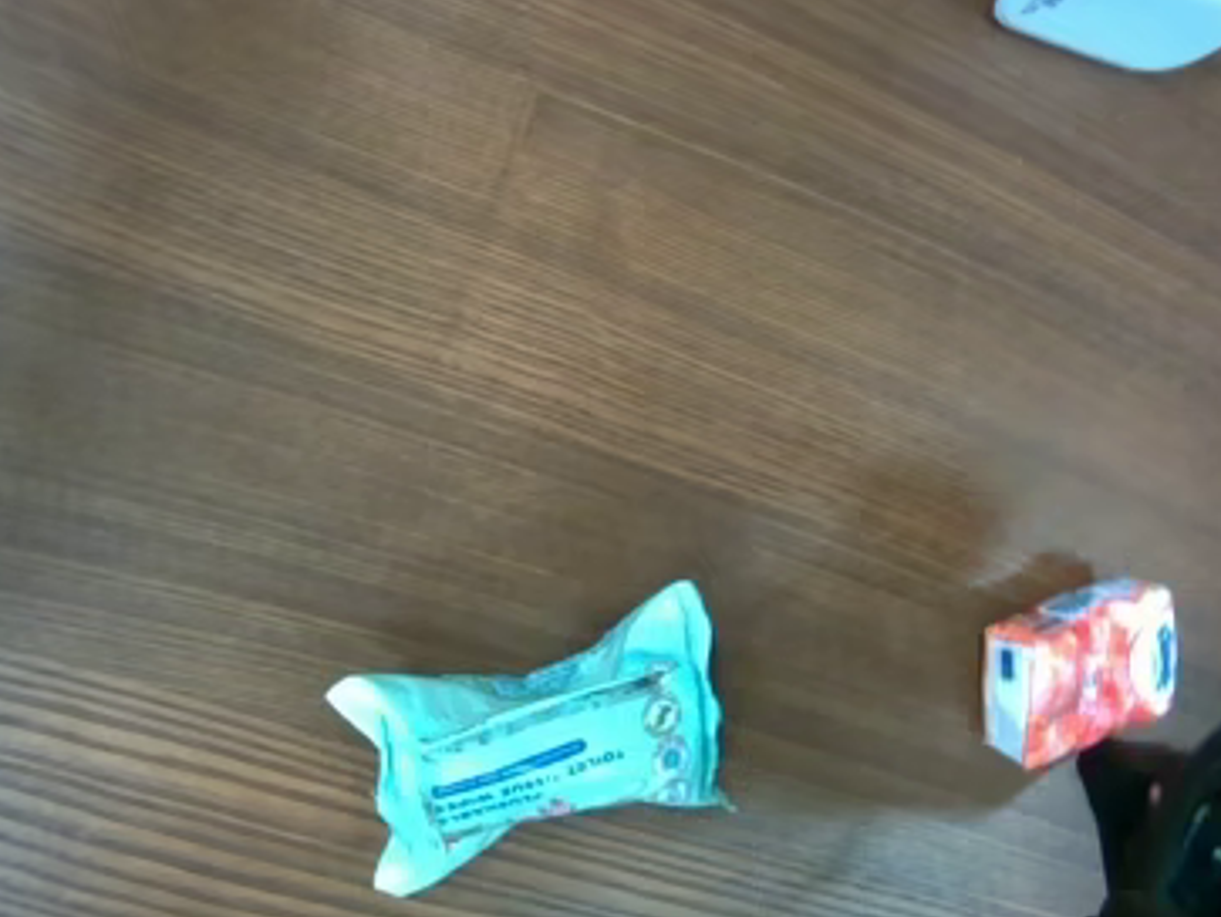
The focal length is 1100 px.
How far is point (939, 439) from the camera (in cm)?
40.8
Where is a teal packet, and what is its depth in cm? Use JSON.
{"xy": [578, 736], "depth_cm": 33.7}
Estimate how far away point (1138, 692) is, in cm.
41.1
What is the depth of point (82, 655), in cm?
33.8
